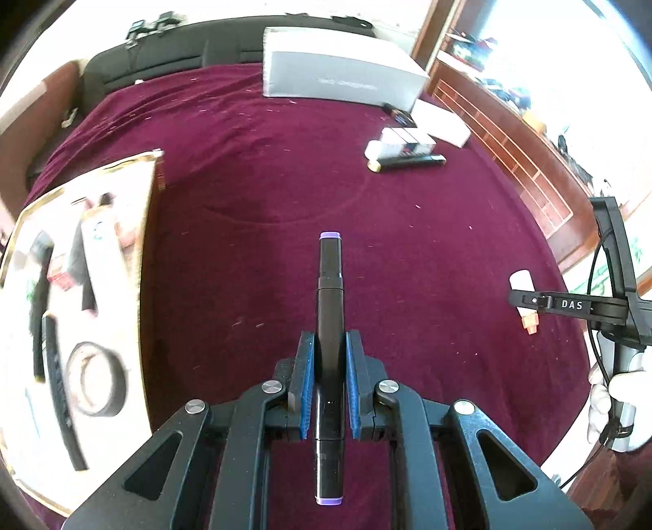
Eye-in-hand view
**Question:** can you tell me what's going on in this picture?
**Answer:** a black gripper with blue-edged jaws is lined up with a slim dark stick on a table covered in maroon cloth, with a tray of items on the left, boxes at the back and another gripper on the right.

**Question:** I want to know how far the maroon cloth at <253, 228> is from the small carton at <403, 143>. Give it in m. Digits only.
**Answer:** 0.224

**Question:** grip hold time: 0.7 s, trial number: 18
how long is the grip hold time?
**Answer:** 0.7 s

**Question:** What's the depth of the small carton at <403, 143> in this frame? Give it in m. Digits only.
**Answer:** 0.287

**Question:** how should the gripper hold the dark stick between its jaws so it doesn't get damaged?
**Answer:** gently, around the middle

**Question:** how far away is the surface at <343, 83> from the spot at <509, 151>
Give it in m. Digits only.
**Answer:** 0.809

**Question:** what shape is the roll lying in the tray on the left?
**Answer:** round, like a ring

